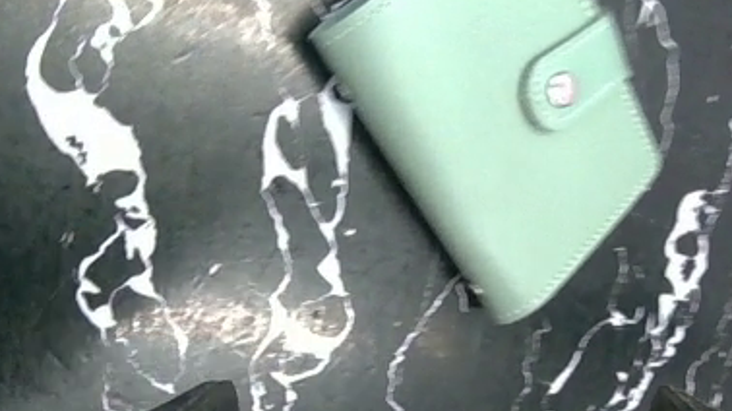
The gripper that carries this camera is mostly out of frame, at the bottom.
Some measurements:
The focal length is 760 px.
Along the approach direction, how far is the sage-green card holder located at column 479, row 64 past the fingertips (cm)? No need to be exact.
Approx. 10 cm
How far must I translate sideways so my jaws align with the sage-green card holder (cm)? No need to be exact.
Right by 1 cm
